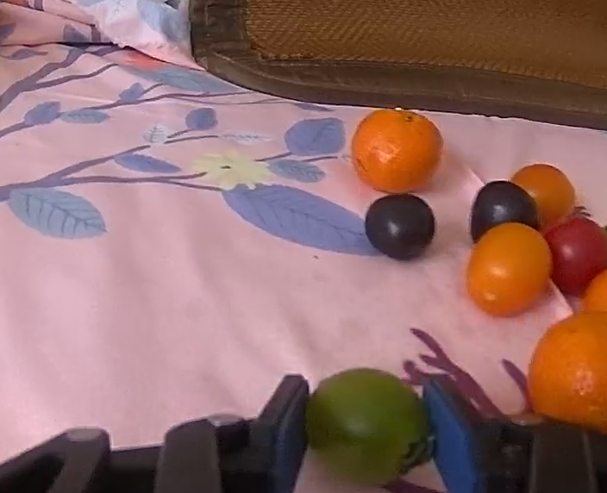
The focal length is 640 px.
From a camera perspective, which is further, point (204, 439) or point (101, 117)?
point (101, 117)

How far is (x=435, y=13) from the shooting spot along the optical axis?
0.417m

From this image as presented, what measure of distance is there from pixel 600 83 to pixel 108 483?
0.458 metres

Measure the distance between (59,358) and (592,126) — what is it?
37.2 cm

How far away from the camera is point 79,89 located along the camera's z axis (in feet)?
1.039

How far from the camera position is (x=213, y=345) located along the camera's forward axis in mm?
188

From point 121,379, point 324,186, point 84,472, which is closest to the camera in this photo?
point 84,472

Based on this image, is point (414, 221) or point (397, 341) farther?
point (414, 221)

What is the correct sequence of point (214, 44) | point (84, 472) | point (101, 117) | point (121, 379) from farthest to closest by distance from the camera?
point (214, 44) → point (101, 117) → point (121, 379) → point (84, 472)

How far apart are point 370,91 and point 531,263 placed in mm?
184

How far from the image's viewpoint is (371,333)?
0.665 ft

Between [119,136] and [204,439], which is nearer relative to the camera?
[204,439]

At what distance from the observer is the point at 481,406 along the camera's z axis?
0.184 metres

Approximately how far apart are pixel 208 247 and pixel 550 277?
12.7cm

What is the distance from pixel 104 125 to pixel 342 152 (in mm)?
112

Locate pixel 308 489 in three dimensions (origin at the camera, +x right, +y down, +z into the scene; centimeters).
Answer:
(0.0, 6.1, 15.4)

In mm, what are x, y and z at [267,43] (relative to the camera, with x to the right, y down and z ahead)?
(-25, -129, 397)

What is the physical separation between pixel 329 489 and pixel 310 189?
14.1 centimetres

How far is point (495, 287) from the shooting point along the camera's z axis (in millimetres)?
209

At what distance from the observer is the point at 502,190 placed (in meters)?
0.238

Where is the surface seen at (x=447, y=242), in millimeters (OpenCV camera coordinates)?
(56, -1, 250)

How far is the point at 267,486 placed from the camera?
0.342 ft

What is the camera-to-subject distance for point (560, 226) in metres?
0.231
